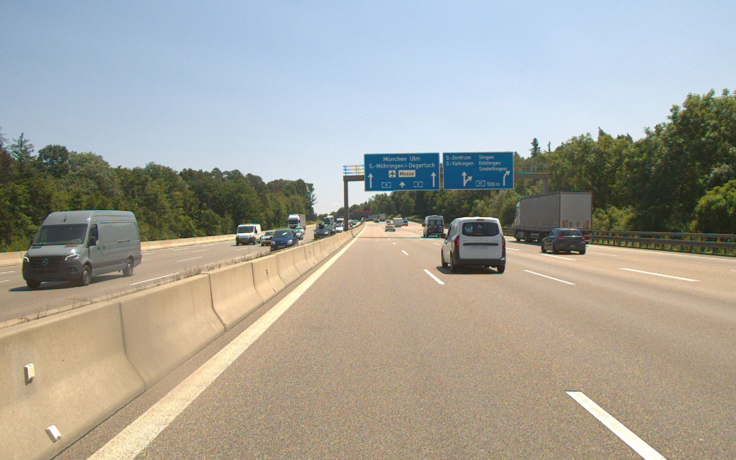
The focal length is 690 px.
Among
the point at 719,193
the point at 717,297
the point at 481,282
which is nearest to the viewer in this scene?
the point at 717,297

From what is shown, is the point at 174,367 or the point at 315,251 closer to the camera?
the point at 174,367

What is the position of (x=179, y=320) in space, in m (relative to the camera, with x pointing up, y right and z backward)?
(-1.01, -2.21, -8.13)

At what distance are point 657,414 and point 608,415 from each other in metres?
0.44

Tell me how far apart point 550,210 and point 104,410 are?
2033 inches

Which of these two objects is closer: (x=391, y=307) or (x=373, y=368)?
(x=373, y=368)

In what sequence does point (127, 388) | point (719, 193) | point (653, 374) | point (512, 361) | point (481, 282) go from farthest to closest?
point (719, 193) → point (481, 282) → point (512, 361) → point (653, 374) → point (127, 388)

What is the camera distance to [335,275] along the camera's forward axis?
2084cm

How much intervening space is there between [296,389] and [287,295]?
27.6 ft

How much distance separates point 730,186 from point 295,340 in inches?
1799

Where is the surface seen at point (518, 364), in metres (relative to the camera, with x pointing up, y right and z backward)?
(-1.42, 1.67, -7.58)

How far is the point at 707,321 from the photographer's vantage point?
430 inches

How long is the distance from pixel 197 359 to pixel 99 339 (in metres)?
2.14

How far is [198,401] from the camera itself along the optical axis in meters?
5.97

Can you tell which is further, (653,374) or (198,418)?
(653,374)

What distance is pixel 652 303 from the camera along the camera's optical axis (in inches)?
532

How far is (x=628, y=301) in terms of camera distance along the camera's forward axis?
544 inches

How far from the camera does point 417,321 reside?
1096cm

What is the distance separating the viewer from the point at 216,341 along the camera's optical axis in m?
9.03

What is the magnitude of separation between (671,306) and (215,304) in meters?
8.54

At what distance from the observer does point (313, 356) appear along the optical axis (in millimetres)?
7972

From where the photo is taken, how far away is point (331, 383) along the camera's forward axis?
6.69 m

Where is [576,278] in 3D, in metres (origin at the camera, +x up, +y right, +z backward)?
(-1.33, 6.01, -19.60)
